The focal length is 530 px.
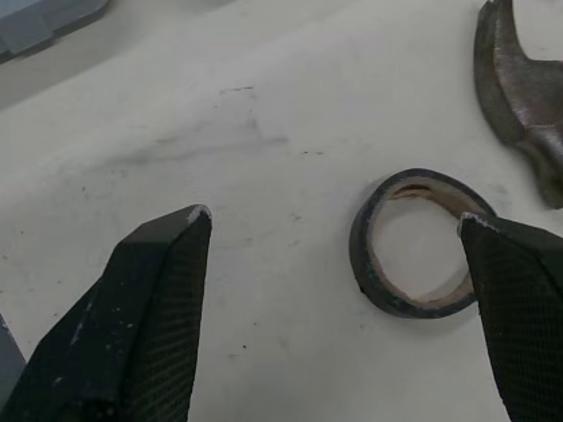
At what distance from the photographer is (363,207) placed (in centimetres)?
15.4

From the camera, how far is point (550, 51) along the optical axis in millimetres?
182

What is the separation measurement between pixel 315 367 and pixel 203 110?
0.09m

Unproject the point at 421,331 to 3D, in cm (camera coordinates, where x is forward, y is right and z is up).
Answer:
(15.5, 4.1, -3.5)

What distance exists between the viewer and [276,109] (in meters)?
0.17

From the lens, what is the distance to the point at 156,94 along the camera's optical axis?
0.547 ft

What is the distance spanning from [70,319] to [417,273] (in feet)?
0.38

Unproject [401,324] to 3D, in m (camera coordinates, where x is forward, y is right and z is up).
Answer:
(0.155, 0.035, -0.033)

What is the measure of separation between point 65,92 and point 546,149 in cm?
15.1

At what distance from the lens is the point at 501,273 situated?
8.6 centimetres

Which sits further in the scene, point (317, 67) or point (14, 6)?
point (317, 67)

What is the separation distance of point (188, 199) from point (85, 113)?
0.04 meters

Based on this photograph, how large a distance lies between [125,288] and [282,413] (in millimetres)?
92

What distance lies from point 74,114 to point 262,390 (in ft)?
0.33

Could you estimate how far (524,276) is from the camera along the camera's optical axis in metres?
0.08

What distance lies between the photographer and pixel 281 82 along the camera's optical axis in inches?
6.71

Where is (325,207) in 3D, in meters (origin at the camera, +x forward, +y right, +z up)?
(0.161, 0.013, 0.001)

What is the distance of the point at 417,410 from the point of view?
15.0 cm

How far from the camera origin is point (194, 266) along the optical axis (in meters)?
0.09
